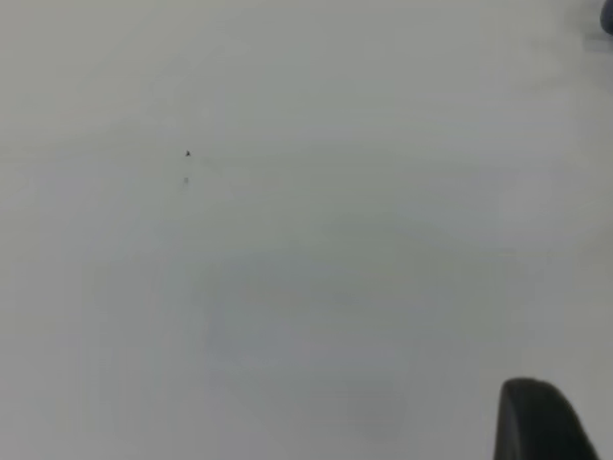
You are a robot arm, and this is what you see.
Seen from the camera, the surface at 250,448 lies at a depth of 17.9 in.
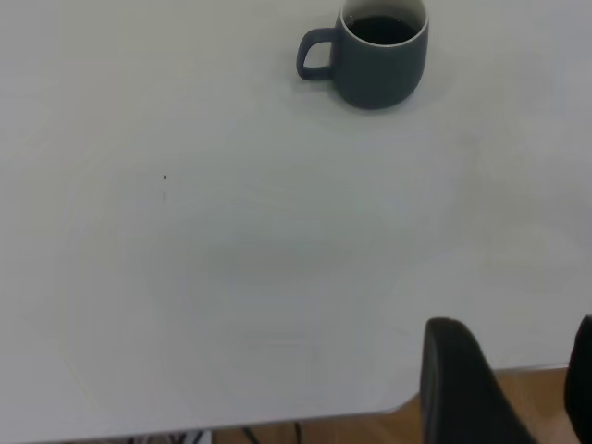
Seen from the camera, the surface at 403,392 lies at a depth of 17.7 in.
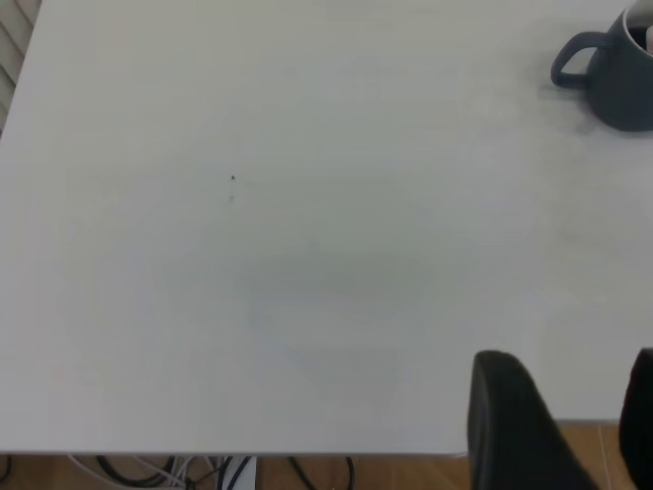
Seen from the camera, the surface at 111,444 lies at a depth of 17.7 in.
